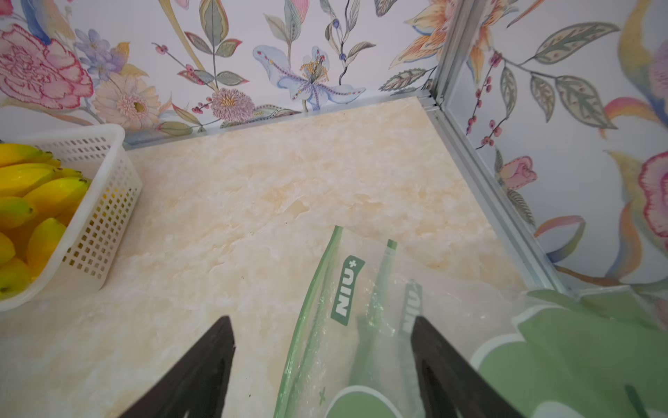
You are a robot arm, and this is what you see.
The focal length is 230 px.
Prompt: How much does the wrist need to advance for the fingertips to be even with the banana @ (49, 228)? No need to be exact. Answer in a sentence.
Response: The banana @ (49, 228) lies ahead of the gripper tips, along the gripper axis, by 0.19 m.

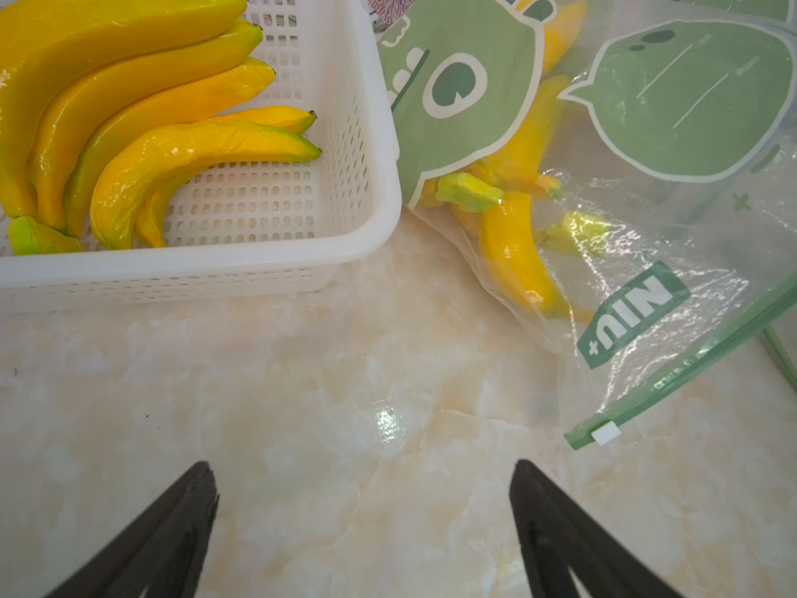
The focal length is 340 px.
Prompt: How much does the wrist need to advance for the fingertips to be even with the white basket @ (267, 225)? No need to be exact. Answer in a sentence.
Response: The white basket @ (267, 225) lies ahead of the gripper tips, along the gripper axis, by 0.21 m.

